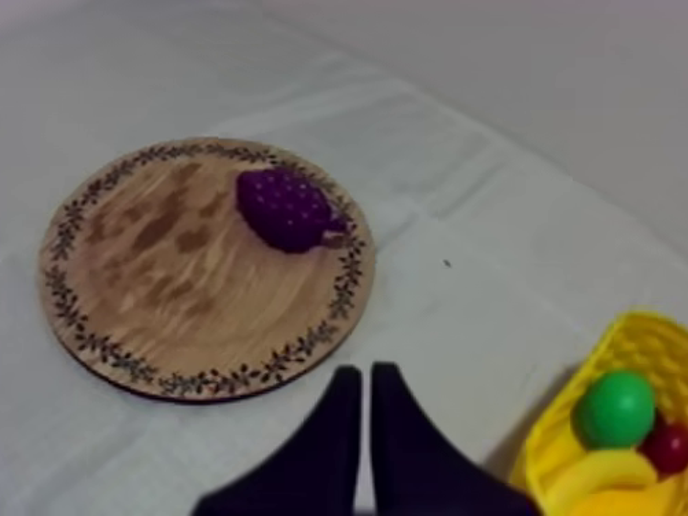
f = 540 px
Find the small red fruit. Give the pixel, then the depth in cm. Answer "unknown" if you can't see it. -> [669, 446], 35.8 cm
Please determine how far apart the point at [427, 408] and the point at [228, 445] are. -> 15.3 cm
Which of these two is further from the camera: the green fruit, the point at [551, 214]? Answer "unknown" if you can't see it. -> The point at [551, 214]
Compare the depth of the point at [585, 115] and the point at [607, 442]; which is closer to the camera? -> The point at [607, 442]
